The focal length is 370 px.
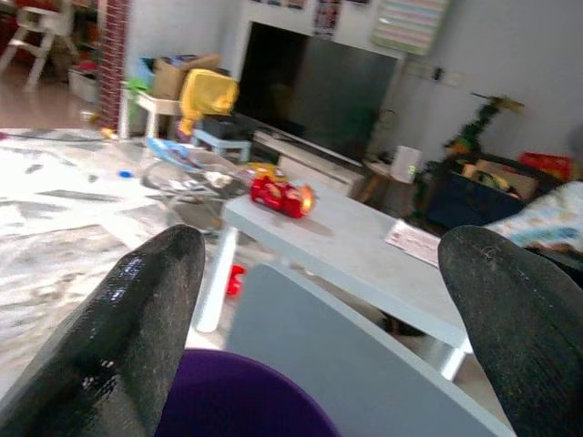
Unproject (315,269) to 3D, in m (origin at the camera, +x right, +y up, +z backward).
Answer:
(0.060, -0.135, -0.906)

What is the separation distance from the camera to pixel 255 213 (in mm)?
1026

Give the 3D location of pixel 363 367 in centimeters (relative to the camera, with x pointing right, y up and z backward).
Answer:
(8.1, -17.0, -40.9)

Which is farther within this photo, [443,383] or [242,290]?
[242,290]

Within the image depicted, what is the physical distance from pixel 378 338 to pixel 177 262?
0.370 m

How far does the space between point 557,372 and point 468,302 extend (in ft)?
0.087

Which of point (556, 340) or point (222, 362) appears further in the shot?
point (222, 362)

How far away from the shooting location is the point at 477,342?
86 mm

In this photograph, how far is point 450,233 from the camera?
10.0 cm

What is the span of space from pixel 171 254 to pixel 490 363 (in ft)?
0.241

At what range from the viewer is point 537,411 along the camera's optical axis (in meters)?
0.067

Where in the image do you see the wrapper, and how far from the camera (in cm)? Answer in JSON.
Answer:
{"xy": [282, 196], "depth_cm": 103.8}

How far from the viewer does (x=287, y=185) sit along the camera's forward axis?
107.1 centimetres

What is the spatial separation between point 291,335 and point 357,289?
0.426m

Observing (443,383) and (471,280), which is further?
(443,383)

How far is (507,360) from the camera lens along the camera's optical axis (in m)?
0.075

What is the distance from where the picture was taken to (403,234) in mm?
1154

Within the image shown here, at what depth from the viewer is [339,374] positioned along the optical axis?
427mm
